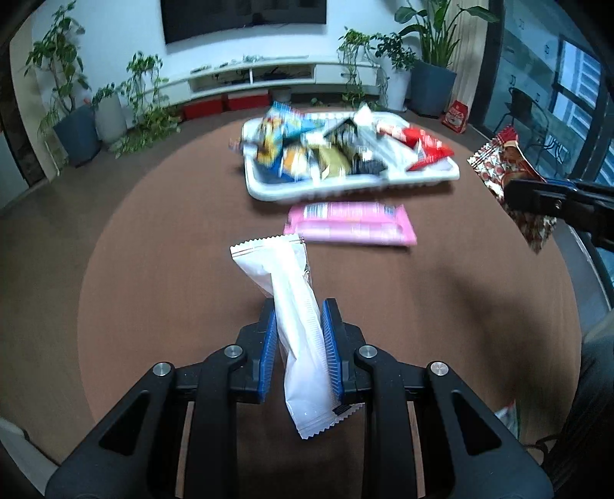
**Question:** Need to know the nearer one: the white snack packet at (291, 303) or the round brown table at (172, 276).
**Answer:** the white snack packet

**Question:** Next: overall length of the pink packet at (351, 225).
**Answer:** 13.0 cm

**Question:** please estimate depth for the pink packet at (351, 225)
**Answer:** 23.0 cm

